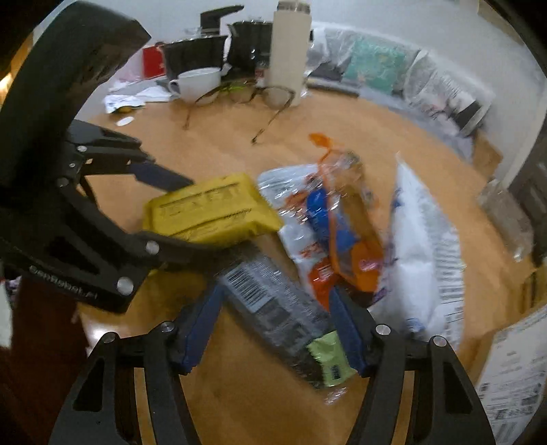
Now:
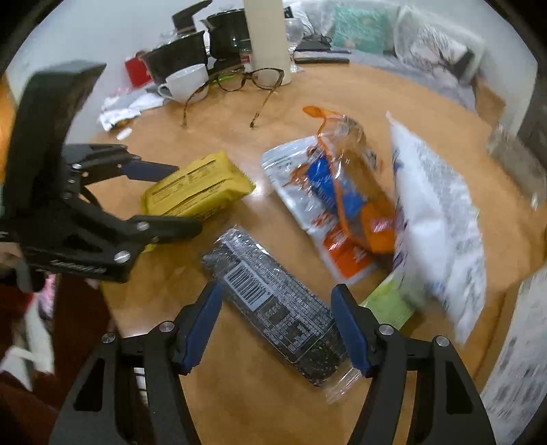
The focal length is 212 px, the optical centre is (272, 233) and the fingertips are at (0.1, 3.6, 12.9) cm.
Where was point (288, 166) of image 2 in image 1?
[285, 190]
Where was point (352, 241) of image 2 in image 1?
[339, 278]
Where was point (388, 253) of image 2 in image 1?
[371, 291]
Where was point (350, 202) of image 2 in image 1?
[343, 237]
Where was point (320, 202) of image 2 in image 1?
[311, 233]
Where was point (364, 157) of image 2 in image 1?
[362, 194]
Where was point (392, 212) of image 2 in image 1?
[382, 253]
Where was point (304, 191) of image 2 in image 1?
[297, 219]
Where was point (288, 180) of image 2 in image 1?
[282, 205]
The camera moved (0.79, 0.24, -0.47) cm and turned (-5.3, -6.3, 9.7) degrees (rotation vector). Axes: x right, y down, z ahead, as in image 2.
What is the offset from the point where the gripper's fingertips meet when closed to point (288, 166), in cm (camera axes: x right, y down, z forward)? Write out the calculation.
In image 1: (285, 190)
Lens distortion: too large to triangulate
Depth by eye ≈ 16.6 cm
Right of the camera ≈ 1.3 cm
Down from the camera ≈ -5.5 cm
From the fingertips = (right, down, depth) - fingertips = (1.3, -5.5, 16.6) - (0.1, 3.6, 12.9) = (1.2, -9.1, 3.7) cm
Between the fingers? no
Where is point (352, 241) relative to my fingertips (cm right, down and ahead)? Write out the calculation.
In image 1: (339, 278)
Lens distortion: too large to triangulate
Depth by eye ≈ 13.8 cm
Right of the camera ≈ 5.5 cm
Down from the camera ≈ 0.6 cm
From the fingertips = (right, down, depth) - fingertips = (5.5, 0.6, 13.8) - (0.1, 3.6, 12.9) = (5.4, -3.0, 0.9) cm
Between the fingers? no
